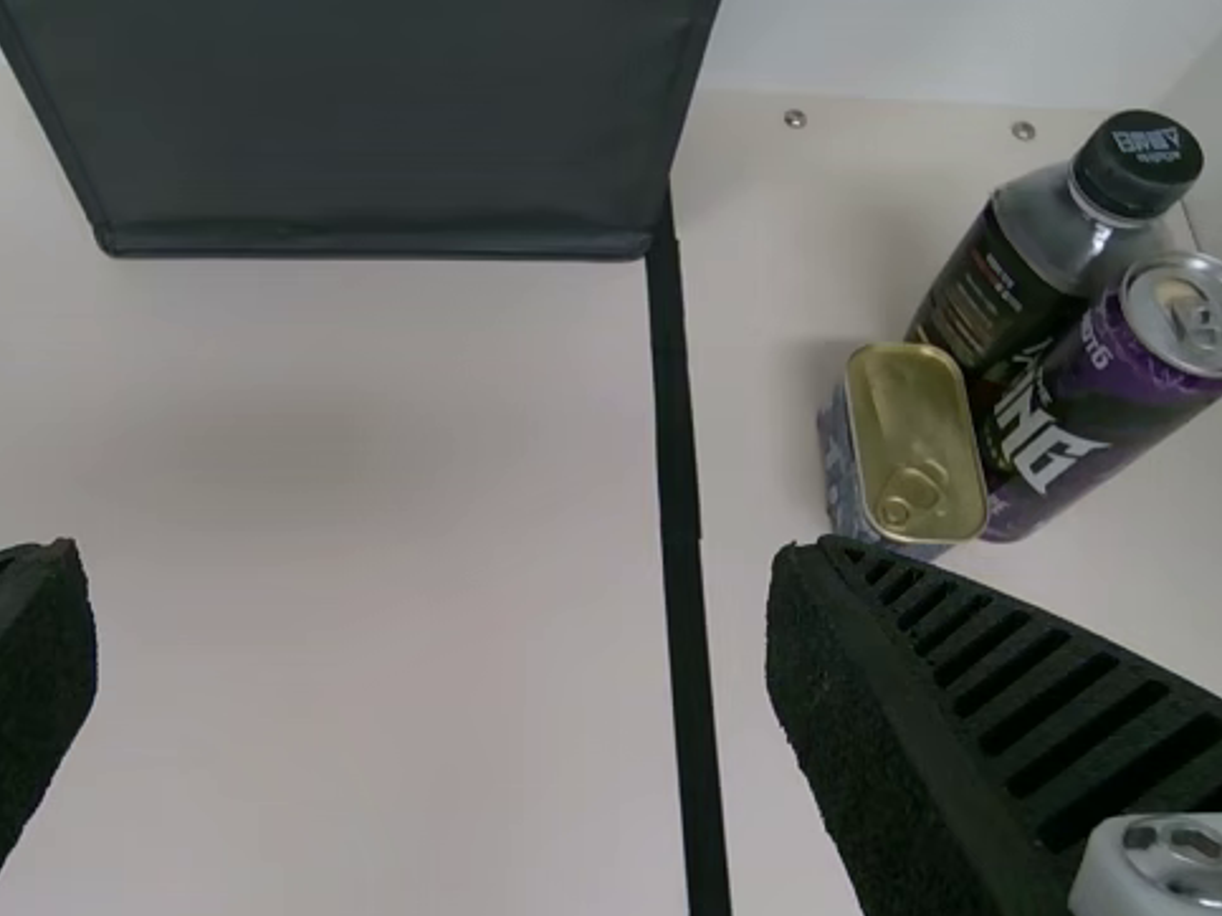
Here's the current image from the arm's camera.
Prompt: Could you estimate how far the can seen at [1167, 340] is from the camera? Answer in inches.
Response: 14 in

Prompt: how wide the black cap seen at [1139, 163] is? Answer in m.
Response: 0.04 m

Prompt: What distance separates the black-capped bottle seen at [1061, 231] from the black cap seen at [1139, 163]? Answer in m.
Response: 0.04 m

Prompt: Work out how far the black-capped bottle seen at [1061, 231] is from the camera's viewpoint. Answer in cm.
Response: 39 cm

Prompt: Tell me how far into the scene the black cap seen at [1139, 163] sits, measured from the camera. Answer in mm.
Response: 364 mm

